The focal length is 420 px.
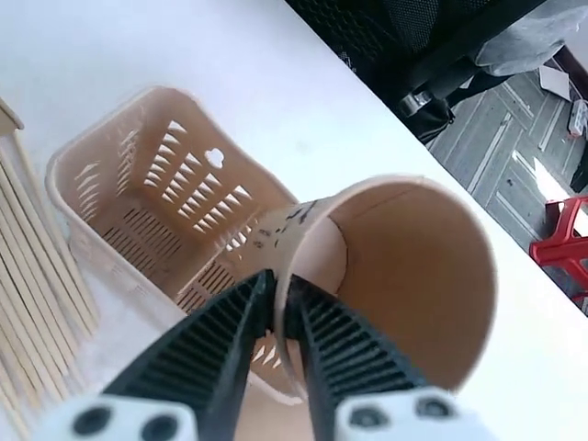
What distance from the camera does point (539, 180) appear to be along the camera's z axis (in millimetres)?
1681

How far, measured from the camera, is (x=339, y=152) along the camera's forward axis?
1.380ft

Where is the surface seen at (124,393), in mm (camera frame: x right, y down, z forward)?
(-32, 35, 81)

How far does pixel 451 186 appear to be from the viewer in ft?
1.573

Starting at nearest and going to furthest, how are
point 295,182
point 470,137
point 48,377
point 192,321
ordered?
1. point 192,321
2. point 48,377
3. point 295,182
4. point 470,137

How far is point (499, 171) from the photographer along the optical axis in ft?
5.204

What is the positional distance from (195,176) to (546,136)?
1.908 meters

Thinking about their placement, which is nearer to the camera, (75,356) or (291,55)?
(75,356)

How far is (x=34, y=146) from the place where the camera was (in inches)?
12.04

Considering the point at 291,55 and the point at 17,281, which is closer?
the point at 17,281

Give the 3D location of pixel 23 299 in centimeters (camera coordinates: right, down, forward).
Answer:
(-17.8, 5.8, 28.1)

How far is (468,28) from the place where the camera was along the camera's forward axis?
1.457ft

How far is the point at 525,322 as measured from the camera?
485mm

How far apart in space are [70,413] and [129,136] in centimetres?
17.9

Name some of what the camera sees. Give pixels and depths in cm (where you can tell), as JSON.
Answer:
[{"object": "red plastic stool", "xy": [562, 243], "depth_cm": 139.1}, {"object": "grey tiled floor", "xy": [514, 156], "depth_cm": 164.4}, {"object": "basket", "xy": [120, 183], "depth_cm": 28.3}, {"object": "dark office chair", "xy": [404, 37], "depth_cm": 52.5}, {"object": "brown paper cup", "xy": [413, 277]}]

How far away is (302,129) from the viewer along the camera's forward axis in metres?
0.408

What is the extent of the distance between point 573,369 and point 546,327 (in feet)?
0.220

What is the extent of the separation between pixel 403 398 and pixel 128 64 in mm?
350
